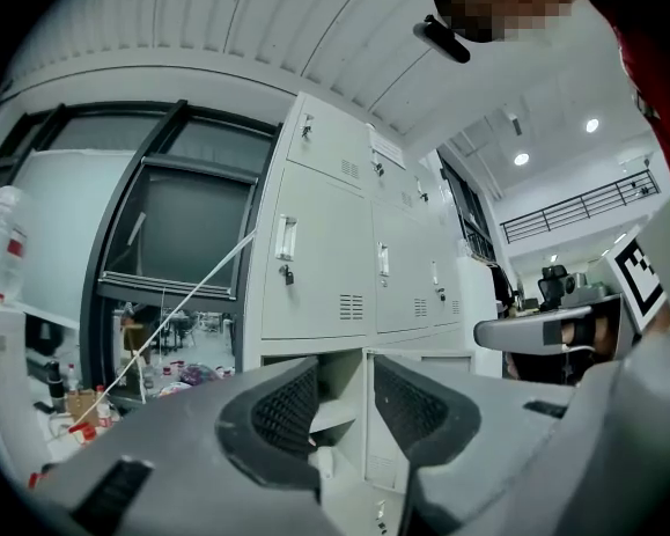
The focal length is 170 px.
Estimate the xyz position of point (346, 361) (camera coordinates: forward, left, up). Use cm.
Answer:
(49.9, -3.3, -29.1)

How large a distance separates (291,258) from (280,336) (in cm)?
16.5

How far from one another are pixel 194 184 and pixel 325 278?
122.8cm

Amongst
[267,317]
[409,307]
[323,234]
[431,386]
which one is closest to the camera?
[431,386]

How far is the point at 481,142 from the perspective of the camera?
125.30 inches

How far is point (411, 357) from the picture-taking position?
1.114ft

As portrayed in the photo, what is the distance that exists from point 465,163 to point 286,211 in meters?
5.844

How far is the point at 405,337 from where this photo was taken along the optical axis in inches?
19.41

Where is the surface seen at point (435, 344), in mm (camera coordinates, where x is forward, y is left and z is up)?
(565, -377, -289)

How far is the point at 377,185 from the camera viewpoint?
1.977 feet

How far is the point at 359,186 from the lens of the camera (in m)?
0.549

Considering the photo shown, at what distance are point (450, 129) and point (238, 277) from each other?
226.1 cm

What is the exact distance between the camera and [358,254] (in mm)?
477

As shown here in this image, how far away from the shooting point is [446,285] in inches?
27.12

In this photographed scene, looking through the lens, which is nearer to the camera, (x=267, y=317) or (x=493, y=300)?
(x=267, y=317)

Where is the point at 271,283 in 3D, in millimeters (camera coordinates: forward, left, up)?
(347, 130, -30)

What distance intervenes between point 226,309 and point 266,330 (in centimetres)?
72.7

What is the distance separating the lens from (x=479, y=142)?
3208 mm

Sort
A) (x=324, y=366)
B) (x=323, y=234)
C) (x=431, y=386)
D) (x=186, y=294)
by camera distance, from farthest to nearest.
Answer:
1. (x=186, y=294)
2. (x=324, y=366)
3. (x=323, y=234)
4. (x=431, y=386)

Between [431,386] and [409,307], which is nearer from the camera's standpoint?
[431,386]

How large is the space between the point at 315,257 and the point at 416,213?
52.9 centimetres

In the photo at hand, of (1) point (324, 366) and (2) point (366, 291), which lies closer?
(2) point (366, 291)

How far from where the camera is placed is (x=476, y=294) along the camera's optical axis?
756 mm
